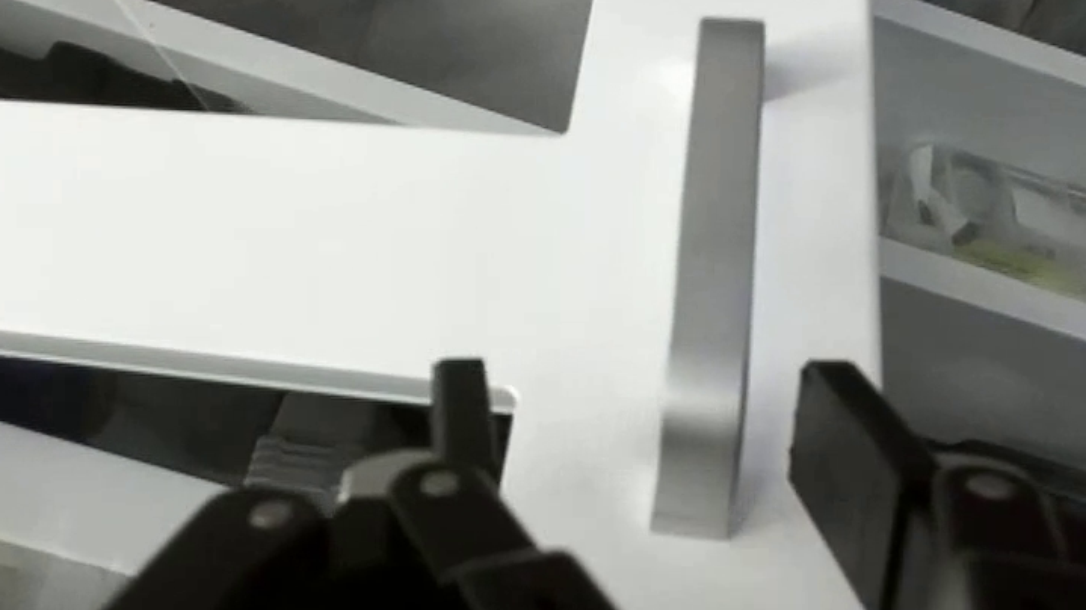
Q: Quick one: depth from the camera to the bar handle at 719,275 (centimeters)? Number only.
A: 18.0
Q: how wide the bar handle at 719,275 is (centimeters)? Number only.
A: 1.2
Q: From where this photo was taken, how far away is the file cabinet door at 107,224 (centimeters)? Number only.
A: 22.9
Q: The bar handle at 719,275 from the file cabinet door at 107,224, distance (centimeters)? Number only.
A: 12.5
